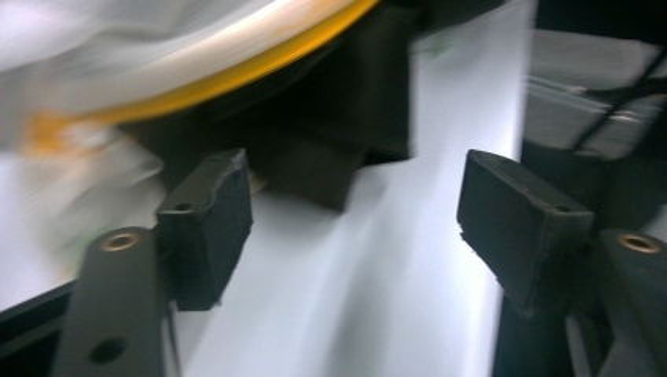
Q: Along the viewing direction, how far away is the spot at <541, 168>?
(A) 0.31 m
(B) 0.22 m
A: (A)
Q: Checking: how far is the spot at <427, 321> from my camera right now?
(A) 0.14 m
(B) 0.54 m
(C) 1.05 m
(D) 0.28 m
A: (A)
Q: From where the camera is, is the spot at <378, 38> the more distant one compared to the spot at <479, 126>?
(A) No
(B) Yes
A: (A)
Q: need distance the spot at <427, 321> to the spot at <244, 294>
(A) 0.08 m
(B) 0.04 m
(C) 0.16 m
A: (A)
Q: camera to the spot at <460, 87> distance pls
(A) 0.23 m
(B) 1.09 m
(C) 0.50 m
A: (A)
